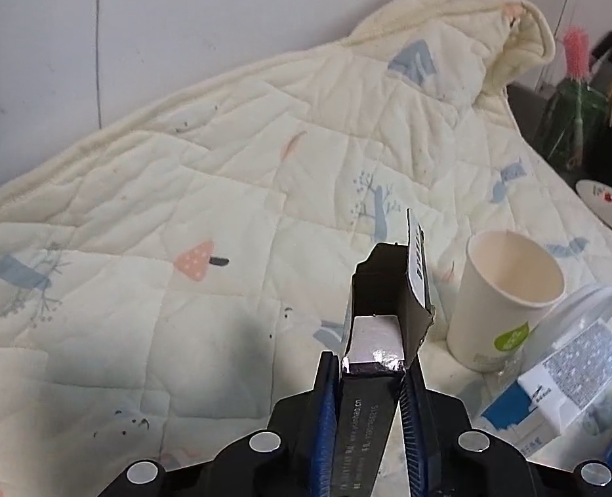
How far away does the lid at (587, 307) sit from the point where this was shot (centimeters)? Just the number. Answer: 21.1
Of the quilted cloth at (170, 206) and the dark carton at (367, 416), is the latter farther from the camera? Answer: No.
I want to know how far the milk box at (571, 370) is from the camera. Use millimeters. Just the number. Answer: 190
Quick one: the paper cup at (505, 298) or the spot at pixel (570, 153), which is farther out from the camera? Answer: spot at pixel (570, 153)
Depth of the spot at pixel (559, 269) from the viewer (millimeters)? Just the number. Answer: 225
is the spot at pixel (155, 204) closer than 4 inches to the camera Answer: No.
